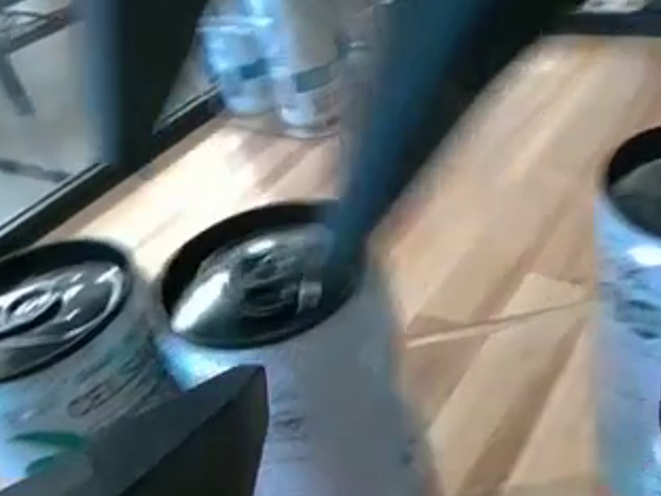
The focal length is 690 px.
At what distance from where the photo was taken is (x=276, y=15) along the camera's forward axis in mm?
539

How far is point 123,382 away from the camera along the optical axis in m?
0.160

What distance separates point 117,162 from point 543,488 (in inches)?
8.32

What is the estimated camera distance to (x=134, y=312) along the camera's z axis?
0.545 feet

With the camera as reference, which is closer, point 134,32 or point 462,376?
point 134,32

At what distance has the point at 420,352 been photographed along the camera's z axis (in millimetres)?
352

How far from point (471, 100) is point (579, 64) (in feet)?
1.667

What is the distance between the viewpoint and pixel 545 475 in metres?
0.275

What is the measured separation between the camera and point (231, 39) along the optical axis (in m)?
0.592

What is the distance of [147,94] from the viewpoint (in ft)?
0.519

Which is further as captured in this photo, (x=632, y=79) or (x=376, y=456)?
(x=632, y=79)

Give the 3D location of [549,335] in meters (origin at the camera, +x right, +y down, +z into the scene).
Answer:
(0.112, 0.045, 0.338)

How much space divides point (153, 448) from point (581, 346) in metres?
0.289

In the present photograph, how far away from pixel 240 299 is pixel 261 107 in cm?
48.3

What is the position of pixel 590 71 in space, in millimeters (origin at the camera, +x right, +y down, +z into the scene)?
(219, -149, 564)

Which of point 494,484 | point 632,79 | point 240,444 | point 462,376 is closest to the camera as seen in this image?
point 240,444

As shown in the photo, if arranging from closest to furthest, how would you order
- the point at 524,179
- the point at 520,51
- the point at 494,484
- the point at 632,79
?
the point at 520,51
the point at 494,484
the point at 524,179
the point at 632,79

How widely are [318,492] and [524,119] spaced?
1.368 ft

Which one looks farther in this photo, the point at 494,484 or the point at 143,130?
the point at 494,484

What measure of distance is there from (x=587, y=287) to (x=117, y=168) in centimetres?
27.5

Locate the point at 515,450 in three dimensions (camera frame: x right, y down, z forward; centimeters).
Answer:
(8.1, 8.8, 28.9)

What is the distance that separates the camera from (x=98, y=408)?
0.522 ft

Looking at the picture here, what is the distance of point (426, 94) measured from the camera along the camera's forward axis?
0.112 meters
